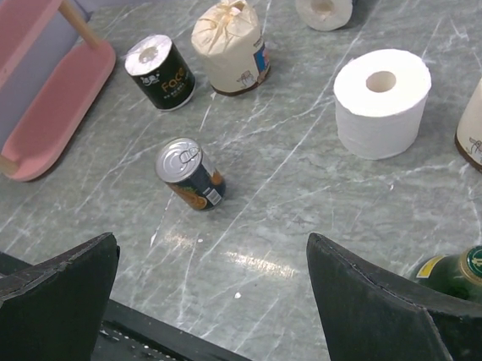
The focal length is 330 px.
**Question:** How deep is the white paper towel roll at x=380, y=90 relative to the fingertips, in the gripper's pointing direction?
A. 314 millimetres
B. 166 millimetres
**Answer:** A

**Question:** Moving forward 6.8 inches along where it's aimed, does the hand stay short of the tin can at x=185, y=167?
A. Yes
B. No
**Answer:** A

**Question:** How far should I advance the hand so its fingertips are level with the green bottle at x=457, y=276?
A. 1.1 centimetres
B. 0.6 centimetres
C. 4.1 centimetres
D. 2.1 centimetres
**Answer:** C

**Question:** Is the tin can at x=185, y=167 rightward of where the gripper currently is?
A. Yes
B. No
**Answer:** B

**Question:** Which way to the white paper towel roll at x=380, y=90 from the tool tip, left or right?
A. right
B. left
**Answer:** A

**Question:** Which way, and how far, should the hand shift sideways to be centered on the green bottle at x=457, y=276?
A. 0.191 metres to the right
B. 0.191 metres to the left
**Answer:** A

